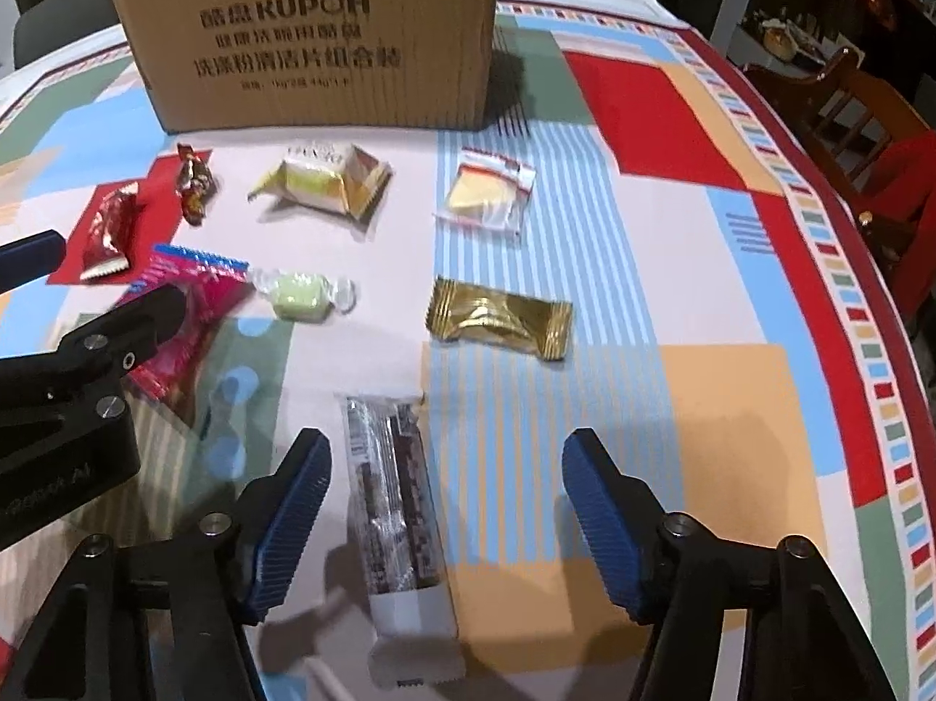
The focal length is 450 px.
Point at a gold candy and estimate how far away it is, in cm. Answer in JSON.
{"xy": [461, 310], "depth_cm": 18.2}
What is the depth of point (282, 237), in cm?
21.1
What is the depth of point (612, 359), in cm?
18.0
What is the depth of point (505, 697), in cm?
10.9
